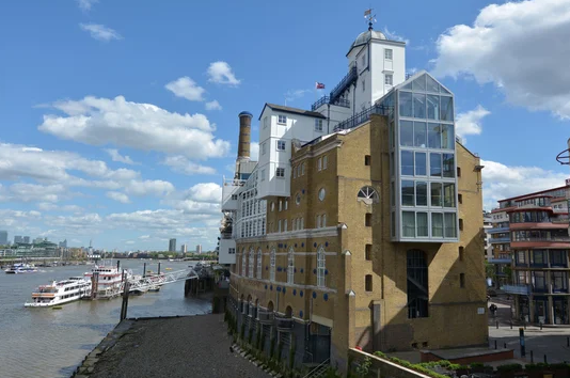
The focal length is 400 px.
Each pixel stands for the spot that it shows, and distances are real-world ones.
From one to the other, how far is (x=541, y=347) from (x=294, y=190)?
23017 mm

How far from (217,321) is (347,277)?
119ft

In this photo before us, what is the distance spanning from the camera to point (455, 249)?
2958 centimetres

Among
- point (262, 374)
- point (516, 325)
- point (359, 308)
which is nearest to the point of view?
point (359, 308)

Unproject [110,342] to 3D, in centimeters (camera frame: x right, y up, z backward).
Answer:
(-1961, -1723, -4460)

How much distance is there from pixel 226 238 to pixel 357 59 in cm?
3065

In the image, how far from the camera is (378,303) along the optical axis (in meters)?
25.6

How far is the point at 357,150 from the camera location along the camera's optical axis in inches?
1091

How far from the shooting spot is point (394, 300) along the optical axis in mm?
26649

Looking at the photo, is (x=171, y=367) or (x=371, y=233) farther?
(x=171, y=367)

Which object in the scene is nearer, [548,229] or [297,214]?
[297,214]

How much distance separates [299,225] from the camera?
1259 inches

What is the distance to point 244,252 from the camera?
4575 cm

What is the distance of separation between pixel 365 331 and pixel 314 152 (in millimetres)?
13490

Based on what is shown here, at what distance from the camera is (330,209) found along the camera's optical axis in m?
27.6

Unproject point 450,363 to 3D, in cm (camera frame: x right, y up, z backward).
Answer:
(911, -957, -2142)

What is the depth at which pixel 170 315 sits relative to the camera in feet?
216

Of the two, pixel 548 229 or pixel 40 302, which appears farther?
pixel 40 302

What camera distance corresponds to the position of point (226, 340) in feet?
145

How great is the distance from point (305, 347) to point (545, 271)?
3110 cm

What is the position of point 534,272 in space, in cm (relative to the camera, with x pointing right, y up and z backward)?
(2774, -931, -4340)

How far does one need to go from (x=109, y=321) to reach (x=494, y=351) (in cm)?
5260

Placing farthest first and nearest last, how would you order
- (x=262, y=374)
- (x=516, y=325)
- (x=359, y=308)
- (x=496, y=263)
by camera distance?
(x=496, y=263)
(x=516, y=325)
(x=262, y=374)
(x=359, y=308)
